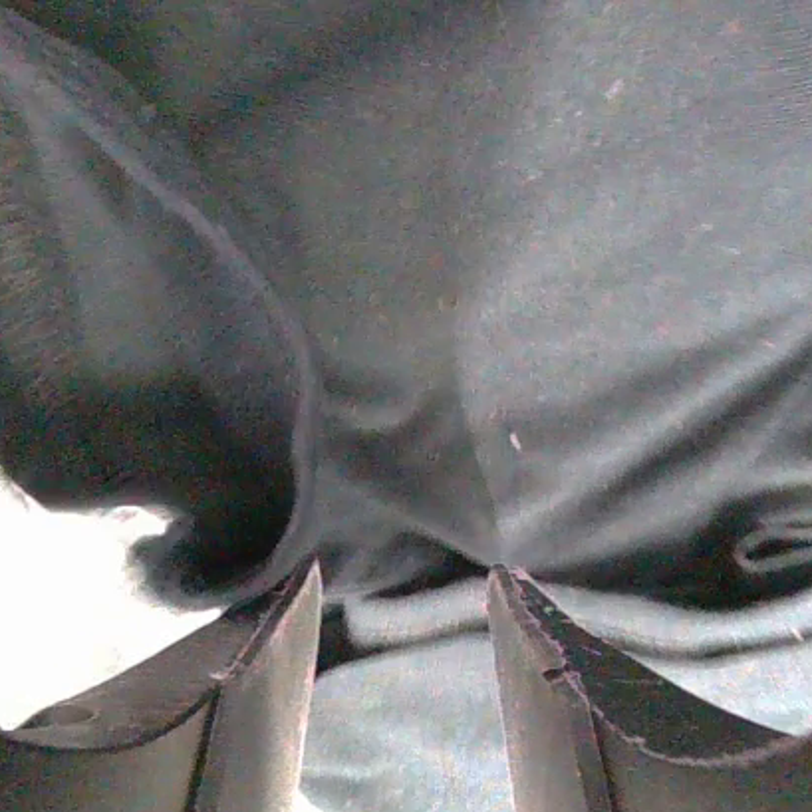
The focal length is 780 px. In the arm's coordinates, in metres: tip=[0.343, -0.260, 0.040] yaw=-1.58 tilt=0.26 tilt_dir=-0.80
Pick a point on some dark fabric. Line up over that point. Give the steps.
Dark fabric: at (610, 300)
Spot straight below the gripper: (396, 550)
Gap right in the image ≈ 0.033 m
Gap up in the image ≈ 0.055 m
Image right, in the arm's axes = (cos(yaw), sin(yaw)) = (cos(-1.58), sin(-1.58)) = (-0.009, -1.000)
Image up, in the arm's axes = (-sin(yaw), cos(yaw)) = (1.000, -0.009)
Move = gap right * image right + gap up * image up = 0.033 * (-0.009, -1.000) + 0.055 * (1.000, -0.009) = (0.055, -0.033) m
Target = tip + move = (0.343, -0.260) + (0.055, -0.033) = (0.398, -0.293) m
Distance to move = sqrt(0.055^2 + (-0.033)^2) = 0.064 m
Already lined up (within 0.02 m)? 0.064 >= 0.02, so no
